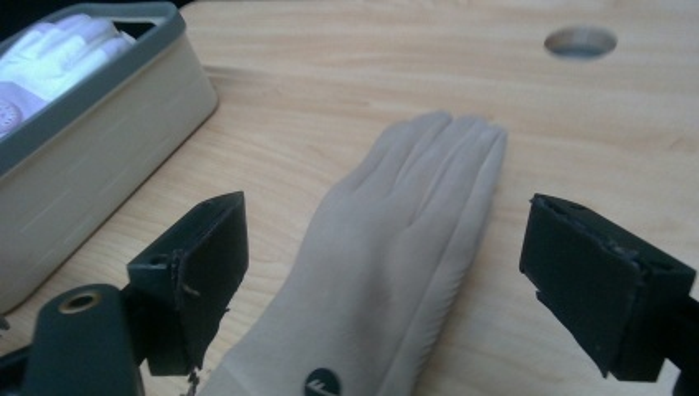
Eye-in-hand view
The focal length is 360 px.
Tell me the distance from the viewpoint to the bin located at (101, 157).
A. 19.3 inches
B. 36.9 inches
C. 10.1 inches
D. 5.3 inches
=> C.
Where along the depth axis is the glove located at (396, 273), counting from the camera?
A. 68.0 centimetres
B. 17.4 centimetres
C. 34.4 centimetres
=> B.
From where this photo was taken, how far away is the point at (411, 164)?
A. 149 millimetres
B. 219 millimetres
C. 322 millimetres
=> B.
